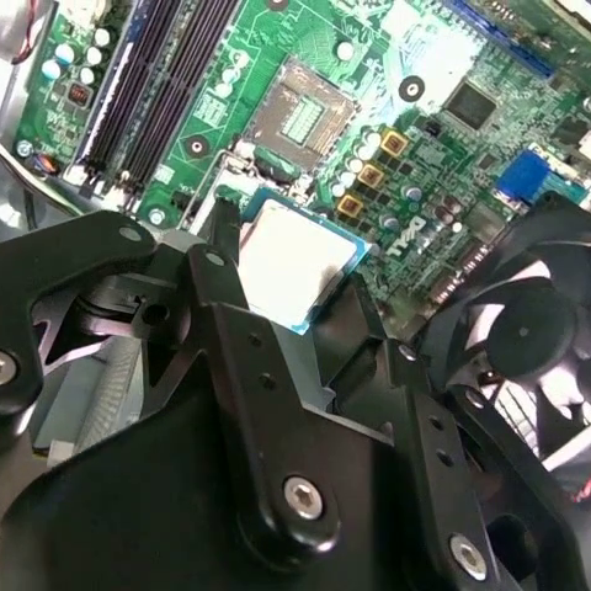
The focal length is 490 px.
Suppose a depth-based mist overlay is applied to the picture. Which of the open socket or the cpu would be hidden more by the mist?
The open socket
If the green motherboard at [446, 172] gets towed away from the middle of the image, which side goes first, right or left?
Right
Which of the open socket or the cpu survives longer if the picture is cropped upward from its bottom?
The open socket
